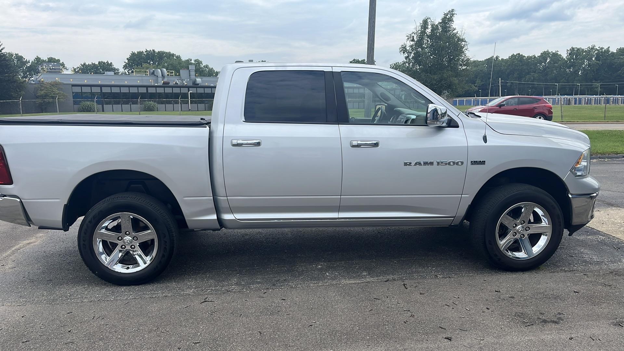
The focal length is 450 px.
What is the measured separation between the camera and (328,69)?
4.21 metres

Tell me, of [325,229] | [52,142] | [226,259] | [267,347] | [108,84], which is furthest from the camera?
[108,84]

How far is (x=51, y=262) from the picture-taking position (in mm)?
4641

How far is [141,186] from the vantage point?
4.23 metres

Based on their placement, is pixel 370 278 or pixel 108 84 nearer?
pixel 370 278

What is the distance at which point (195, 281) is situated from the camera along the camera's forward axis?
410cm

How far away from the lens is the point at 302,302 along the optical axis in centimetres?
365

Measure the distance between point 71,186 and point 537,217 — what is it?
4194 millimetres

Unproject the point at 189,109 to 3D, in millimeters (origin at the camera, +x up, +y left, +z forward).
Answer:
(5485, 10198, 37438)

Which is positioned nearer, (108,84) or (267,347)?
(267,347)

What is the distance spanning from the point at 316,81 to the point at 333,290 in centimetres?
189

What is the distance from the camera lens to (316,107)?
13.5 ft

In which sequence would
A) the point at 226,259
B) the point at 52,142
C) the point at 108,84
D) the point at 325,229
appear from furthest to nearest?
the point at 108,84, the point at 325,229, the point at 226,259, the point at 52,142

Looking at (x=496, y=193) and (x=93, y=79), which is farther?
(x=93, y=79)

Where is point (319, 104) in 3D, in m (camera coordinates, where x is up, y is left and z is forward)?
(0.65, -0.07, 4.12)

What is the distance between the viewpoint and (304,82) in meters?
4.17

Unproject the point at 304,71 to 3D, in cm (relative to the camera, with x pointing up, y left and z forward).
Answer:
(97, 7, 420)

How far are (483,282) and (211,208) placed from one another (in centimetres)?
253

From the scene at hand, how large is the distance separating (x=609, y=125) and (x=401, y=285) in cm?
2480

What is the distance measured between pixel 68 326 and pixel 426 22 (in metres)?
35.1

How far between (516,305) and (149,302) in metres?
2.95

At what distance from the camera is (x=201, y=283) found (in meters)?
4.06

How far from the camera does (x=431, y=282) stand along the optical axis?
158 inches
